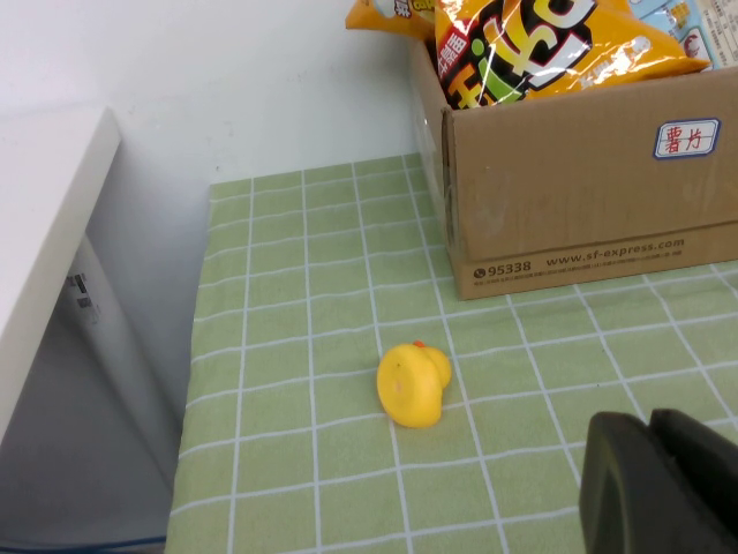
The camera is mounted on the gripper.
Estimate the depth separation of point (73, 313) relative to point (585, 109). (Unit: inches)
11.4 inches
From the camera, how far is point (708, 159) in inches?
18.1 inches
Depth-wise, which is further back, point (344, 226) or point (496, 343)?
Point (344, 226)
How far does point (661, 305) lie from the point of view of this shot in inches?
20.0 inches
Camera distance of point (436, 73) in inches?
20.9 inches
How far are point (661, 305) and point (73, 313) from each other in inches?
22.0 inches
